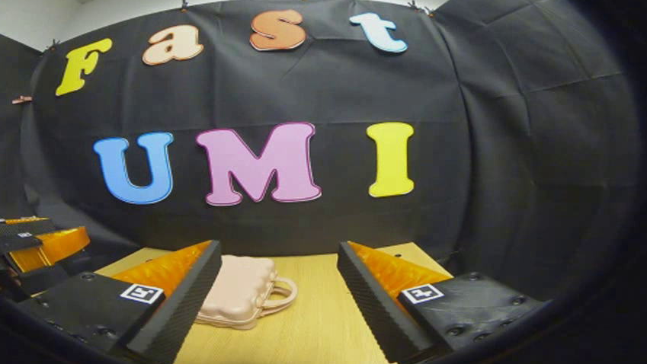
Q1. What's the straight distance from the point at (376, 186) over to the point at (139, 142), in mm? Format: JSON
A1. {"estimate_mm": 811}

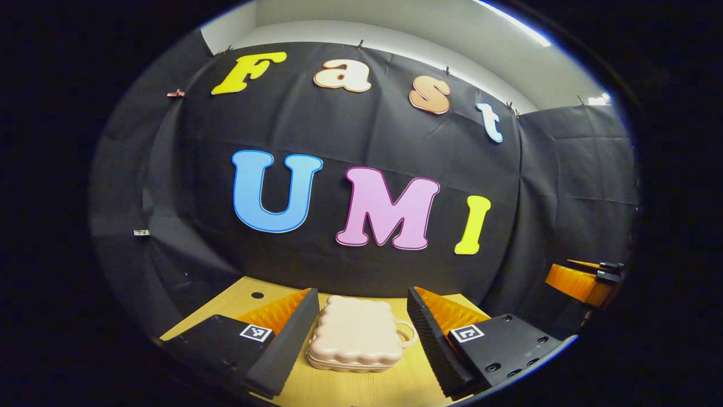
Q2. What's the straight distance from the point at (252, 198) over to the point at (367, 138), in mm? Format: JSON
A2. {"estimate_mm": 476}

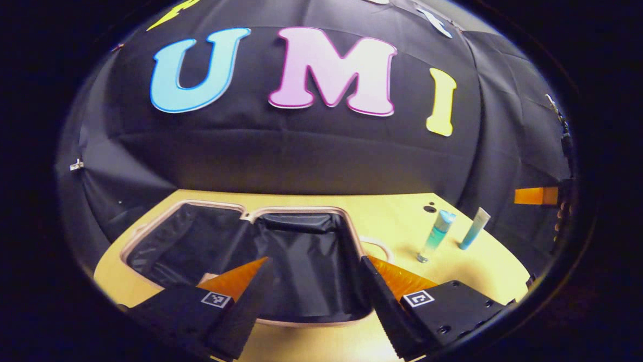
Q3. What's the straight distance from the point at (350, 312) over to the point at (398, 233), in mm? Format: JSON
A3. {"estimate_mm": 305}

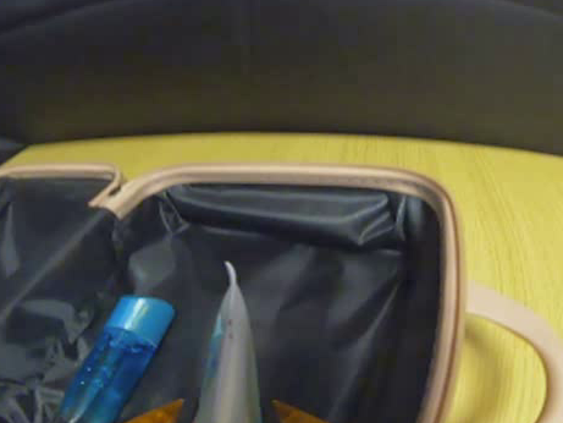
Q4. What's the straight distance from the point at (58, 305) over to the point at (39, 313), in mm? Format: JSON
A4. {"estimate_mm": 15}

